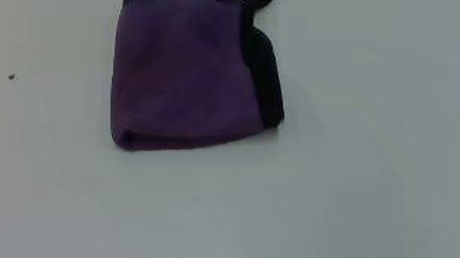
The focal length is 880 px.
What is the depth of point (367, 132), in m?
0.57
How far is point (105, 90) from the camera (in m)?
0.59
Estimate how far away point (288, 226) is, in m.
0.53
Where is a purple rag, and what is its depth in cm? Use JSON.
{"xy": [195, 67], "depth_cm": 57.8}
